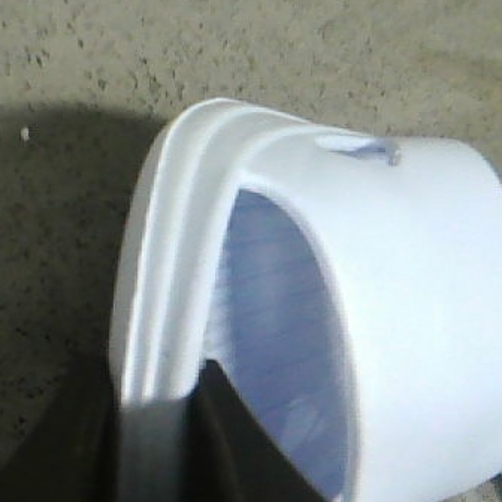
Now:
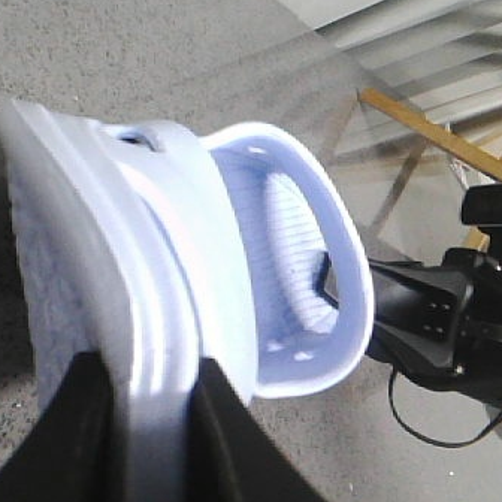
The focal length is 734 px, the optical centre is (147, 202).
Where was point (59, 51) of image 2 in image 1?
out of view
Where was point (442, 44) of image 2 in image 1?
out of view
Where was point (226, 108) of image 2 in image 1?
out of view
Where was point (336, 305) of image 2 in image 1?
out of view
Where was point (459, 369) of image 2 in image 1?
out of view
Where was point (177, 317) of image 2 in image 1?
moved
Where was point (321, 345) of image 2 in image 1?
out of view
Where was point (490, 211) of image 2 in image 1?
out of view
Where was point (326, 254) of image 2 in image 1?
out of view
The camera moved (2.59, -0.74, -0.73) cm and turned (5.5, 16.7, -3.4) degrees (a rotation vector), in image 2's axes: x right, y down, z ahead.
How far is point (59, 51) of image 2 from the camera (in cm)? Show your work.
In image 1: out of view, so can't triangulate
Estimated depth ≈ 36.0 cm
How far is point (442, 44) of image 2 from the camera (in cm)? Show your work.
In image 1: out of view, so can't triangulate
Estimated depth ≈ 102.9 cm
